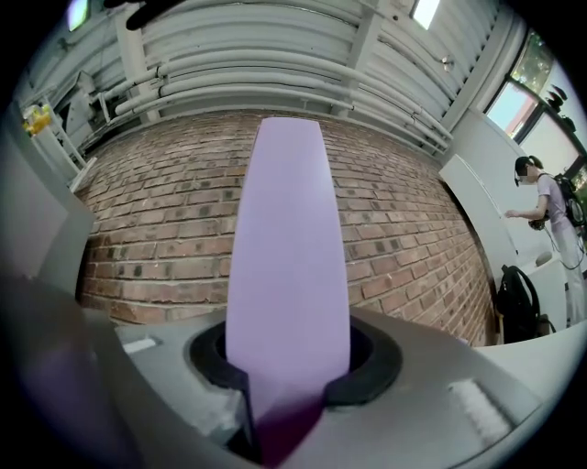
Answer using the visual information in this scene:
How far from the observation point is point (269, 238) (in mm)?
76

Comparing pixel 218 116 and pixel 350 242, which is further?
pixel 218 116

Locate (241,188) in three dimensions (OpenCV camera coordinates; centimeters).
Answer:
(-17.4, -15.2, 44.8)

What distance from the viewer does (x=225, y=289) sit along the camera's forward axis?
0.29 meters

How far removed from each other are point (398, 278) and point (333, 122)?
4.230 feet

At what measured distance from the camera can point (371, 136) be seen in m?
1.04

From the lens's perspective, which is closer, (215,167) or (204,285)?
(204,285)

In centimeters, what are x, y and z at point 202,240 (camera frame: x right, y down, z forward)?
(-24.6, 2.2, 34.0)

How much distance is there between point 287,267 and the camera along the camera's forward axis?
0.236 ft

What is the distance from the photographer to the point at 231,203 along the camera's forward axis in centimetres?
41.1

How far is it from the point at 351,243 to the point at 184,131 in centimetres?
111.8

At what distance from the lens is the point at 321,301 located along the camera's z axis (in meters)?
0.07

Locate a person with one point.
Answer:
[544, 197]

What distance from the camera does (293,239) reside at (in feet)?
0.26

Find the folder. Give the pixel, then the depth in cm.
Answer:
[287, 239], 7.8 cm

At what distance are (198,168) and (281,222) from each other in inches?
23.56

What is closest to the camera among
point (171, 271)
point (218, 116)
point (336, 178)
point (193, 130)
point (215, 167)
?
point (171, 271)

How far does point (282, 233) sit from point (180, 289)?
358mm

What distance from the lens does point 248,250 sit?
7.2cm
